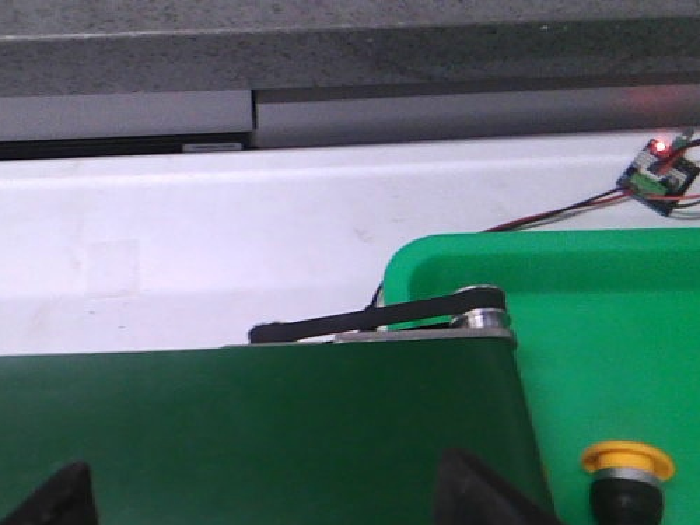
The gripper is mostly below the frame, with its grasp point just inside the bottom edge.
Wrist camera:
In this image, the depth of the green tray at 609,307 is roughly 38.3 cm.
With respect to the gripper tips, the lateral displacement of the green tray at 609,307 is 18.8 cm to the right.
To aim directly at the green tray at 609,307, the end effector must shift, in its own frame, down.
